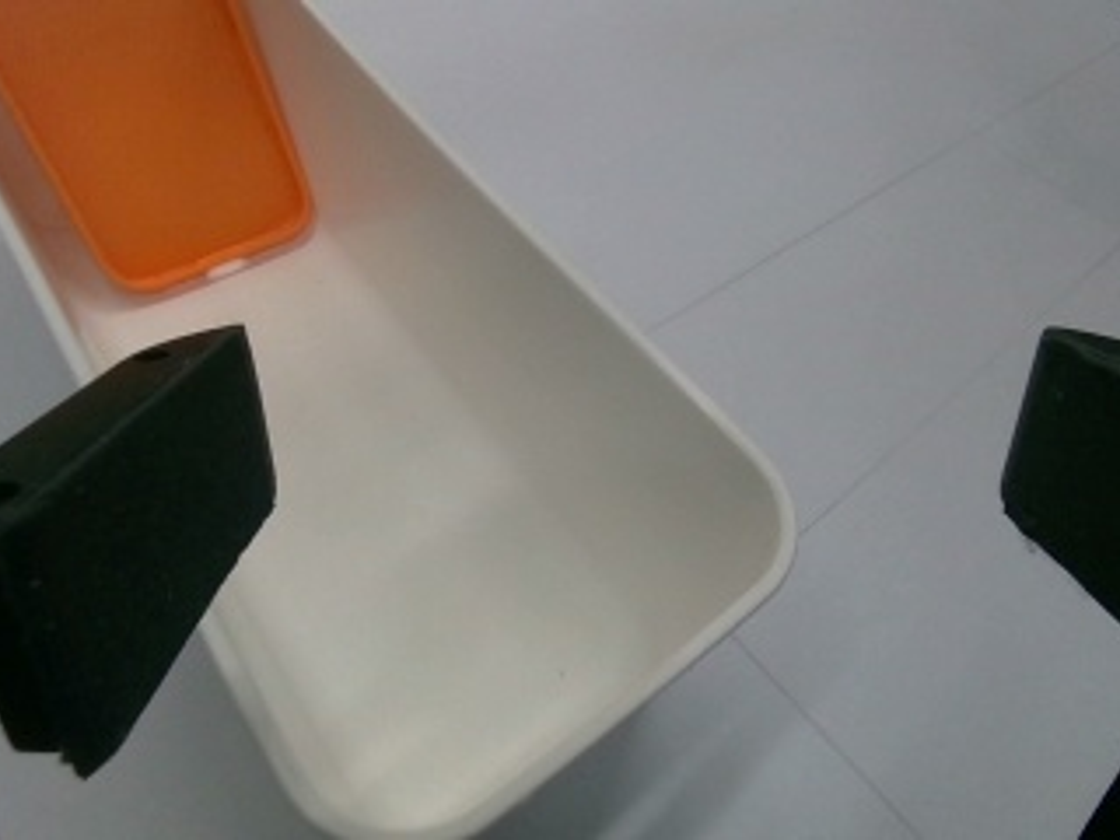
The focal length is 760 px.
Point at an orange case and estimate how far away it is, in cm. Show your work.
Location: (131, 78)
Edge pixels: (36, 153), (260, 61)
Size in pixels = √((260 - 36)² + (153 - 61)²) = 242 px
True size ≈ 7.4 cm
Distance from the camera = focal length × true size / size in pixels = 760 × 7.4 / 242 = 23.2 cm
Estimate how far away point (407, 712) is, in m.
0.199
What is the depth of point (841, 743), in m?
0.212
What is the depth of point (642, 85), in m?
0.381
